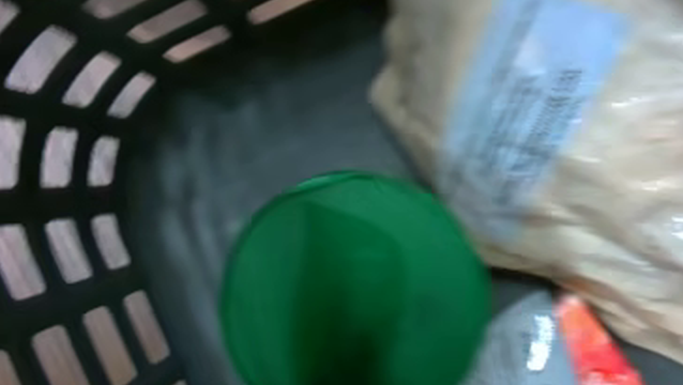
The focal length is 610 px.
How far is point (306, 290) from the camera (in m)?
0.147
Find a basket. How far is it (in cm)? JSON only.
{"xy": [2, 25], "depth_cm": 14.1}
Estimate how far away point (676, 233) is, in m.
0.170
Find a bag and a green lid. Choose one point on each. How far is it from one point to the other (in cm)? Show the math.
Bag: pixel (674, 89), depth ≈ 14.8 cm
Green lid: pixel (357, 308), depth ≈ 14.6 cm
Difference in the image plane ≈ 9.4 cm
Depth difference = 14.8 − 14.6 = 0.2 cm
Distance = √(difference in the image plane² + depth difference²) = √(9.4² + 0.2²) = 9.4 cm
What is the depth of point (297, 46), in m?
0.223
